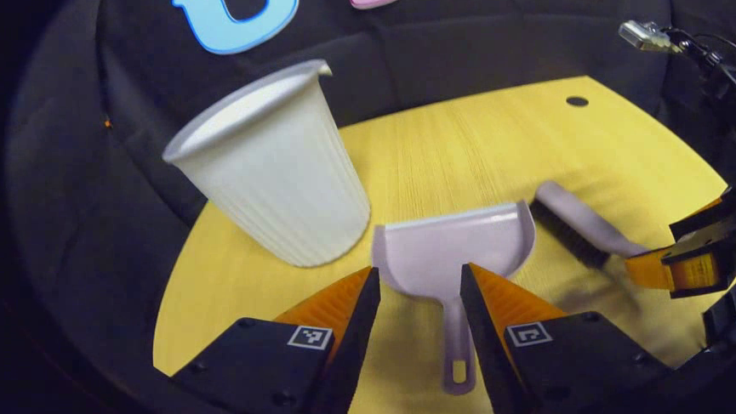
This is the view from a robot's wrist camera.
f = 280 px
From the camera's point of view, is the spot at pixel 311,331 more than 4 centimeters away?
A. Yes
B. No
A.
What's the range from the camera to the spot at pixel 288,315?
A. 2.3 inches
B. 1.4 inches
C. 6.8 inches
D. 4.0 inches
D.
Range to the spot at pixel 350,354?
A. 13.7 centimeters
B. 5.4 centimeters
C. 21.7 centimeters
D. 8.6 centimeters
D.
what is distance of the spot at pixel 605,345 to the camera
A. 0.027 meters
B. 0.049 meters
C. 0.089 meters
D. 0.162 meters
B.
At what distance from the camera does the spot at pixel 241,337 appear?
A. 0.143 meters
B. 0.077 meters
B.
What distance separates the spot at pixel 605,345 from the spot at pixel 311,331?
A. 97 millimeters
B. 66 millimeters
A.
